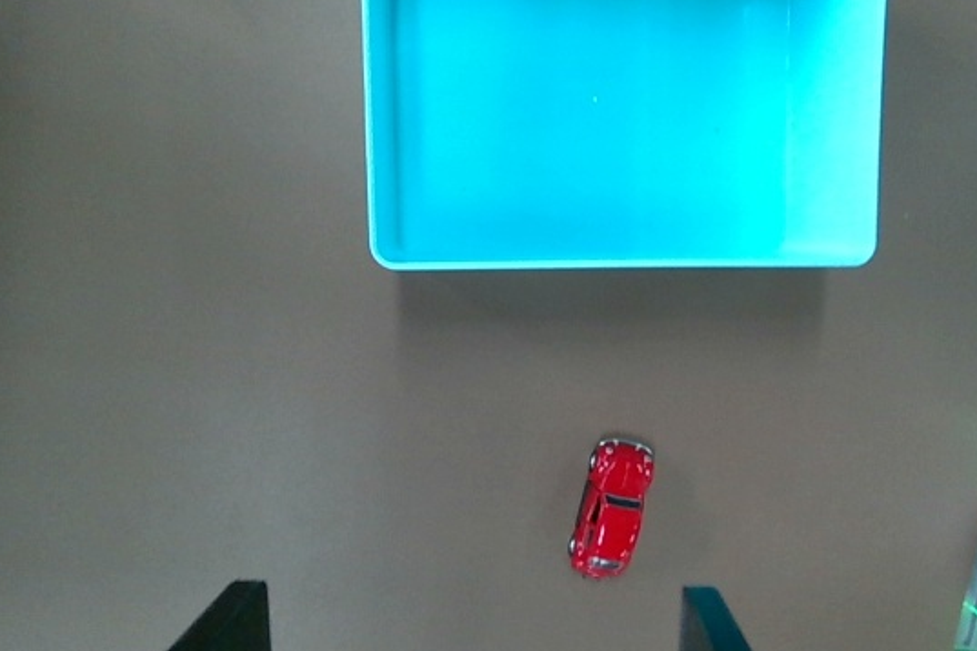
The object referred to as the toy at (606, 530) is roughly 4 in long.
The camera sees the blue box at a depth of 20 in.
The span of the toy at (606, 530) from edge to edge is 2 in.
